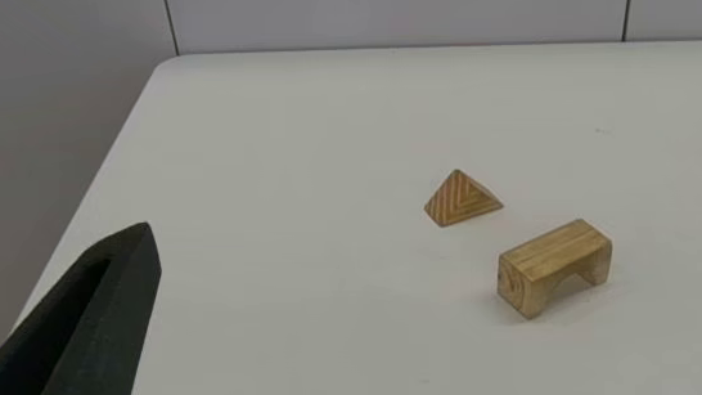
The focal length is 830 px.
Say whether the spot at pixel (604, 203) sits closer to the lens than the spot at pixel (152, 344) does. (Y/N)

N.

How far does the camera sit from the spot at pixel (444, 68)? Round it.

About 71 cm.

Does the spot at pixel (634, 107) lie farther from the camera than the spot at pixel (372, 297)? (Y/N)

Y.

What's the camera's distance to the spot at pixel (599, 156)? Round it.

About 58 cm.

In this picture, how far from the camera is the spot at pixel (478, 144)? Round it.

About 61 cm.

